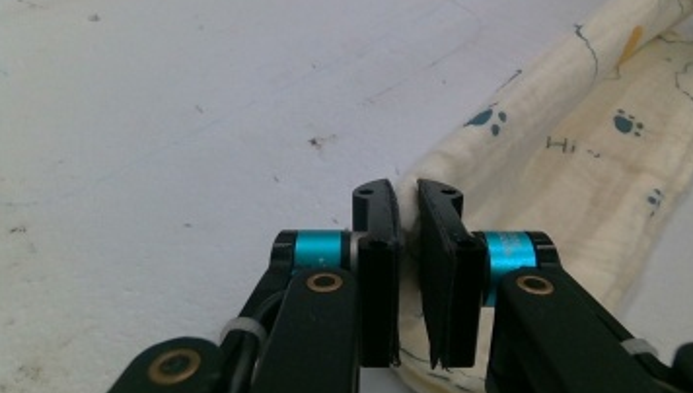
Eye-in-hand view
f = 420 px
Q1. Estimate the camera's range to the spot at pixel column 688, row 80.
A1. About 9.4 inches.

Q2. Judging by depth only, is the spot at pixel column 335, row 213 nearer to the viewer than the spot at pixel column 244, row 113? Reply YES or NO.
A2. YES.

Q3. what depth is the spot at pixel column 392, row 378 at
A3. About 5.1 inches.

Q4. Distance of the spot at pixel column 448, row 378 from the lens?
A4. About 4.3 inches.

Q5. Distance of the spot at pixel column 244, row 113 relative to the spot at pixel column 448, row 378?
A5. About 5.8 inches.

Q6. Estimate the camera's range to the spot at pixel column 291, row 150.
A6. About 7.4 inches.

